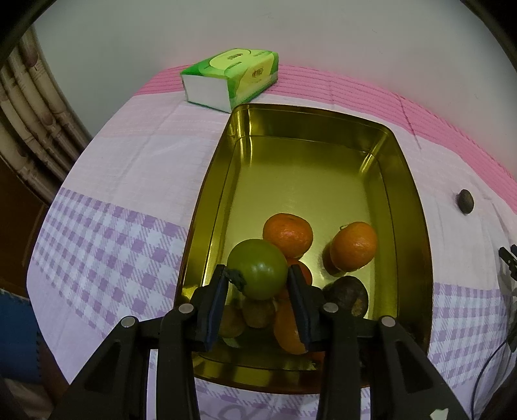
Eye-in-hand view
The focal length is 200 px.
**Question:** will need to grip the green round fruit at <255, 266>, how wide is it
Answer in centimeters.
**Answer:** The green round fruit at <255, 266>: about 3.5 centimetres.

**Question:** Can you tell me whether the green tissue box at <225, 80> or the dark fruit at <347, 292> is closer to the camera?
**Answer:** The closer one is the dark fruit.

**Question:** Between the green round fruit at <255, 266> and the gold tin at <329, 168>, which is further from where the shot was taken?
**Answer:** The more distant is the gold tin.

